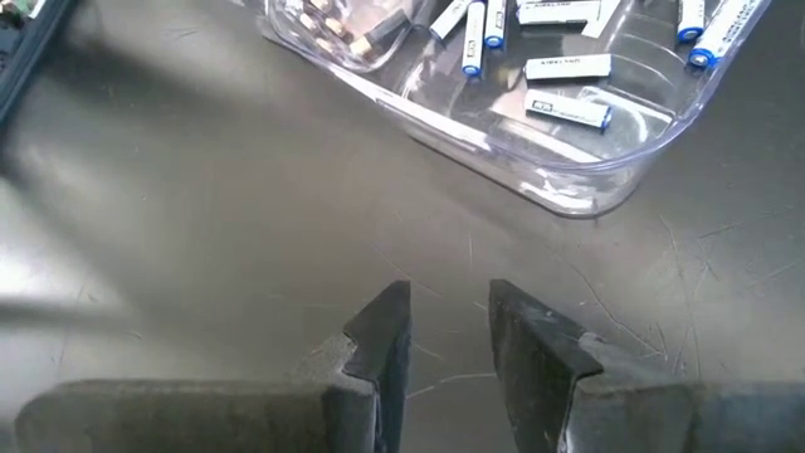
How much do the fingers need to go left or right to get in line with the white battery at (582, 112)? Answer in m. No need to be exact. Use a full sentence.
I need to move sideways to line up with the white battery at (582, 112), and the move is 0.08 m to the right.
pointing line of jaws within 0.03 m of the silver battery at (443, 30)
Write 1 for yes and 0 for no.
0
Vertical offset of the white battery at (582, 112) w.r.t. gripper axis, tool frame. Answer in m. No need to be exact. Use a full sentence.
In gripper coordinates, the vertical delta from the gripper's pointing axis to the white battery at (582, 112) is 0.04 m up.
How far forward of the tool tip is the silver battery at (443, 30), along the tool axis? Answer in m. No need to be exact. Use a full sentence.
The along-axis distance from the fingertips to the silver battery at (443, 30) works out to 0.18 m.
